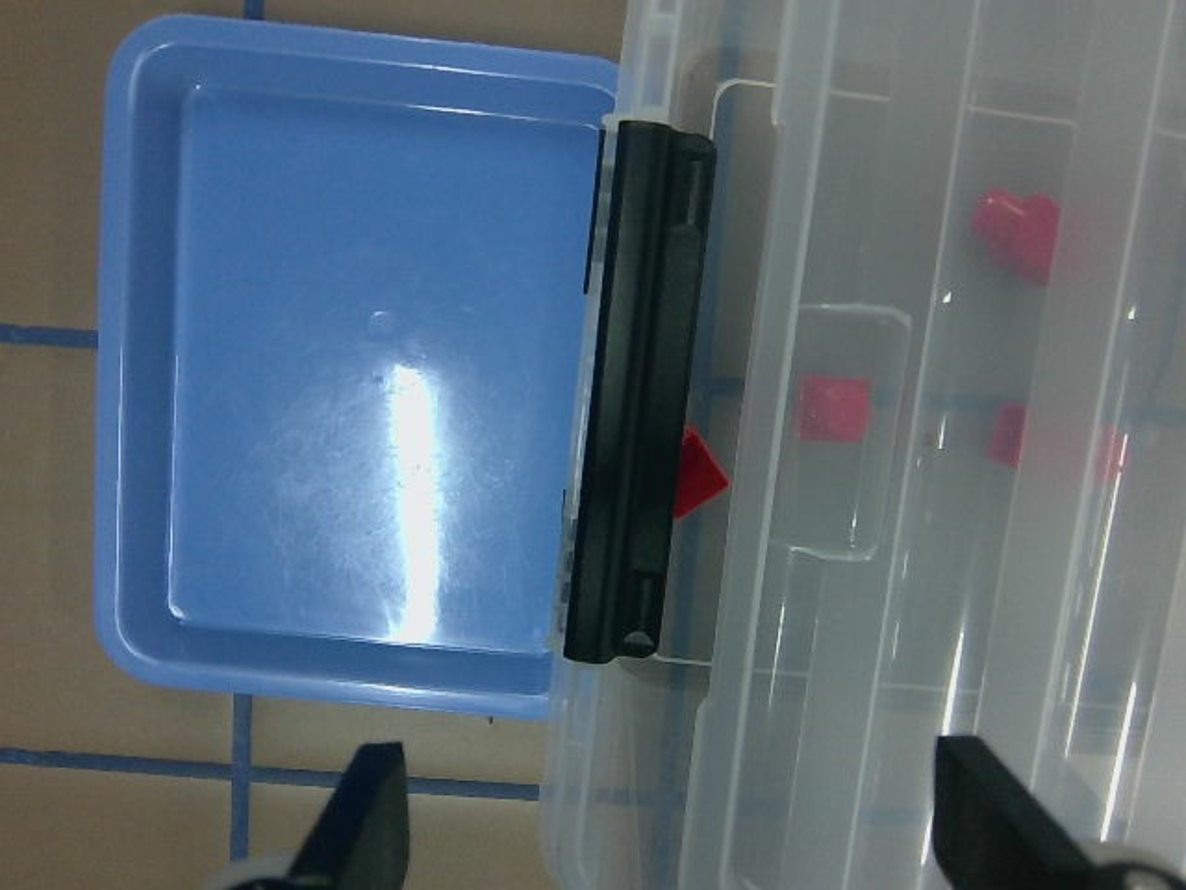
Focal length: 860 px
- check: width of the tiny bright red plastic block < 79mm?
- Yes.
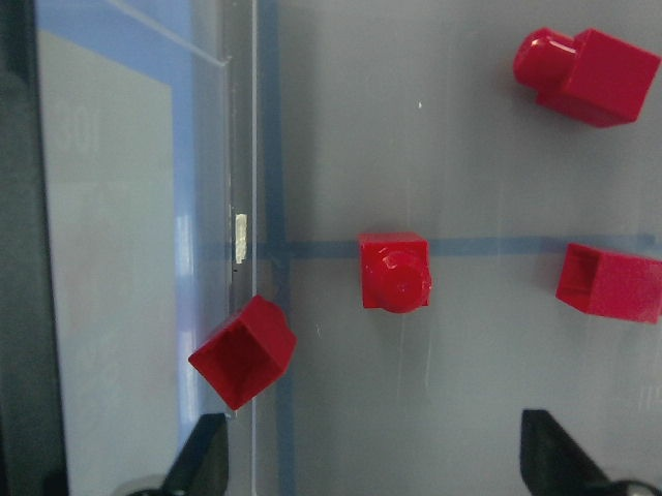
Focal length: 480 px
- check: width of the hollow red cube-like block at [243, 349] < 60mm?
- Yes.
